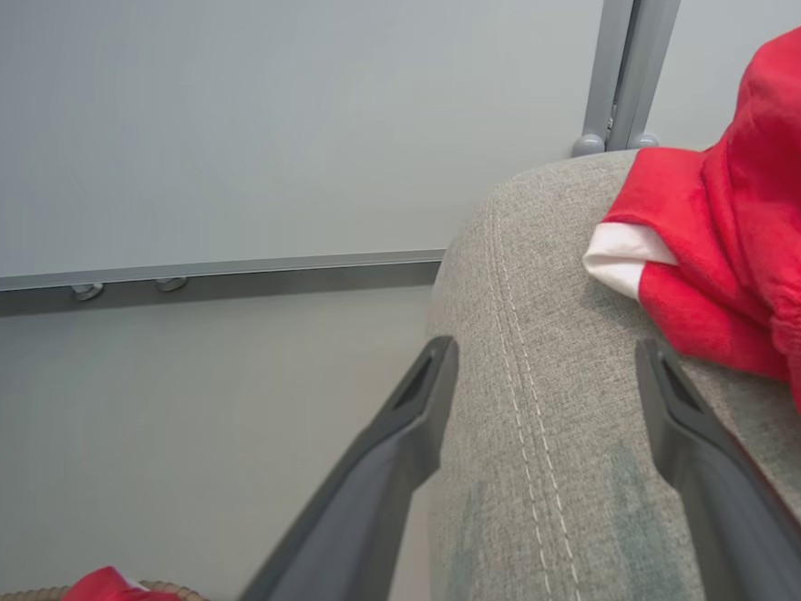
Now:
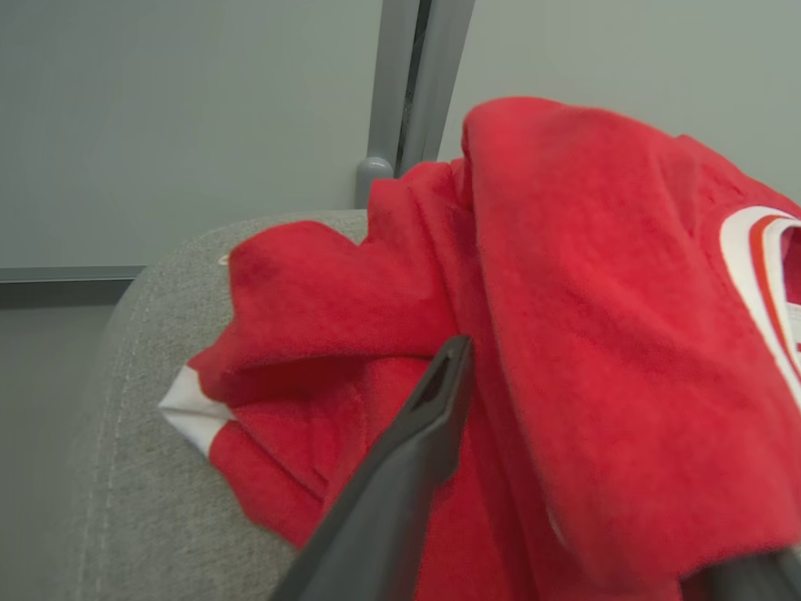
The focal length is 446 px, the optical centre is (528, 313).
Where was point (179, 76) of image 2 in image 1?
[439, 82]
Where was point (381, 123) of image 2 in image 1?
[596, 104]
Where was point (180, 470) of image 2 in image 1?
[584, 324]
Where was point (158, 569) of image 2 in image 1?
[593, 393]
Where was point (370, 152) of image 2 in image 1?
[585, 131]
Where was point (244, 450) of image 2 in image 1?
[671, 284]
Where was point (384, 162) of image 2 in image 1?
[597, 139]
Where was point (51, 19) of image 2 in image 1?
[350, 45]
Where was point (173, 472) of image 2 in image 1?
[578, 326]
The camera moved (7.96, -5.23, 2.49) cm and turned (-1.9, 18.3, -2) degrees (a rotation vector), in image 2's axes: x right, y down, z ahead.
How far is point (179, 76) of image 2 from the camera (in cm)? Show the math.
Same point in image 1: (439, 82)
Lens distortion: too large to triangulate
Depth ~ 36.8 cm
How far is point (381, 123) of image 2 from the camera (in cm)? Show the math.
Same point in image 1: (596, 104)
Lens distortion: small
Corrected for the turn = (596, 104) rotated by (1.9, -18.3, 2) degrees = (460, 86)
Disparity in x = 460 - 381 = 79 px
Pixels from centre = 460 - 528 = -68 px
Depth = (focal length * move right - pixels from centre * move ahead) / disparity = (446 * 7.96 - (-68) * 2.49) / 79 = (3550.16 - (-169.32)) / 79 = 3719.48 / 79 = 47.1 cm
